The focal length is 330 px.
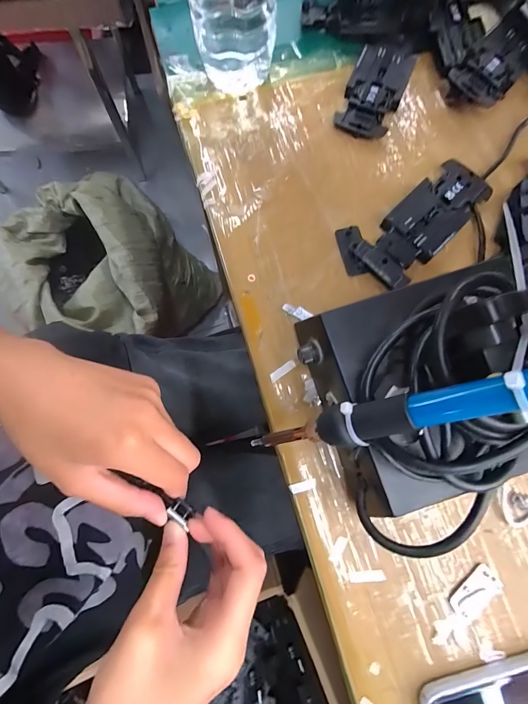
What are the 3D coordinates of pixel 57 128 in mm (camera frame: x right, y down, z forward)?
(-736, -799, 1192)

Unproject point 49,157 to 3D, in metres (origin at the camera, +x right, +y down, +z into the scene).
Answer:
(-0.697, -0.632, 1.083)

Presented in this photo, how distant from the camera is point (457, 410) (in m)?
0.13

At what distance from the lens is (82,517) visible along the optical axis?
0.978 feet

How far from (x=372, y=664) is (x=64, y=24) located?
3.456 ft

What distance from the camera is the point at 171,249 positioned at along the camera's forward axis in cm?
82.0

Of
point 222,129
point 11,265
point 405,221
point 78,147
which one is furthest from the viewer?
point 78,147

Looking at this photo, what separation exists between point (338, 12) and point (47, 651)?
0.58 meters

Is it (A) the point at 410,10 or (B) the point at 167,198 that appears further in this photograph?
(B) the point at 167,198

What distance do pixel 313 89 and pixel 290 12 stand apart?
0.08 metres

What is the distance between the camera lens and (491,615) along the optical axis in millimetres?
213

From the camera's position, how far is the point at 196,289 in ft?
3.18

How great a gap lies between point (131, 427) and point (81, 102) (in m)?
1.41

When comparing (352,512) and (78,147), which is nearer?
(352,512)

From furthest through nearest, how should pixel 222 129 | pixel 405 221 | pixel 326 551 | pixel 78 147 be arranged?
pixel 78 147 > pixel 222 129 > pixel 405 221 > pixel 326 551

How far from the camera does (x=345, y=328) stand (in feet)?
0.67

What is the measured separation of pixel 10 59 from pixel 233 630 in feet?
4.97

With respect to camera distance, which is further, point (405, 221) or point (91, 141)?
point (91, 141)

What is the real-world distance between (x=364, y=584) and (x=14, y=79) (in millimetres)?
1503

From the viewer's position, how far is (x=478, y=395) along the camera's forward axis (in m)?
0.13

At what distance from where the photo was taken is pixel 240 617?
0.16 m

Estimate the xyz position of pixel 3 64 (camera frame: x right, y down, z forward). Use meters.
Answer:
(-0.766, -0.846, 0.981)

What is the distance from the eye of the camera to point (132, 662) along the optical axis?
156 millimetres
